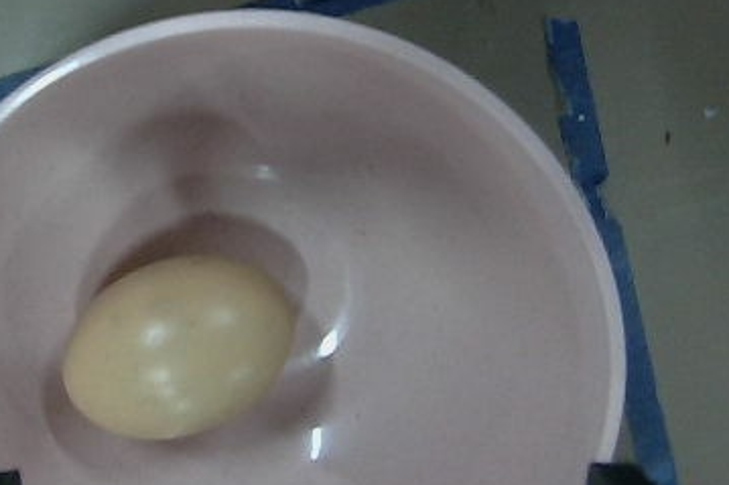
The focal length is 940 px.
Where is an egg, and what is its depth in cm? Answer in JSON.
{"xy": [181, 345], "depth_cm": 22.3}
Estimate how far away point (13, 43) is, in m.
0.245
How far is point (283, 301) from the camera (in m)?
0.237
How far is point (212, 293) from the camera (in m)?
0.227
